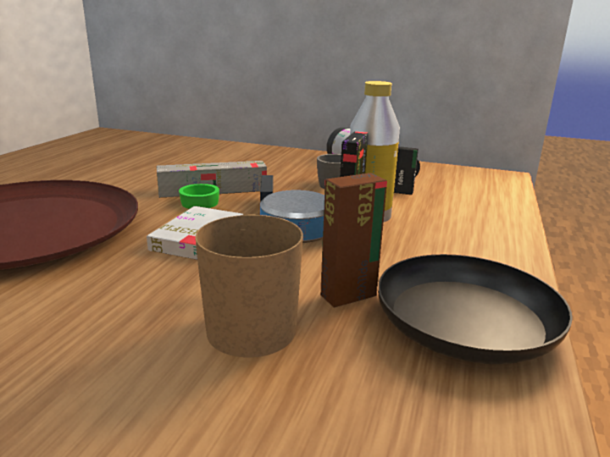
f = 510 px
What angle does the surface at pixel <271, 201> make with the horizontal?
0 degrees

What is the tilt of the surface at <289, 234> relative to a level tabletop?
88 degrees

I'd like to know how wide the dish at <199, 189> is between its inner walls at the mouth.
4.1 cm

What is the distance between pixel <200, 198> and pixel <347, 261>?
27.6 cm

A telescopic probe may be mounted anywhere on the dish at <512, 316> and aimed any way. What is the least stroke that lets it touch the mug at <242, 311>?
6.6 cm

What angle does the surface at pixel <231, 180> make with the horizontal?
90 degrees

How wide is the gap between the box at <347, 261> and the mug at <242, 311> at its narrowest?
3.6 cm

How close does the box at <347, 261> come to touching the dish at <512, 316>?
0.4 cm

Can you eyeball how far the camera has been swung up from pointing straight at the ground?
67 degrees

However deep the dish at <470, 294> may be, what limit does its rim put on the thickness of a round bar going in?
14.6 cm

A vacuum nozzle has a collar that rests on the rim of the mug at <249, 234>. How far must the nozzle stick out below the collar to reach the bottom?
7.7 cm

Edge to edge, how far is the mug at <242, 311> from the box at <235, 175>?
25.2 cm

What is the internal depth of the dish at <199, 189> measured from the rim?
1.4 cm

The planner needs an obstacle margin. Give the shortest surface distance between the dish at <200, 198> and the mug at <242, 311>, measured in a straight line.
19.8 cm

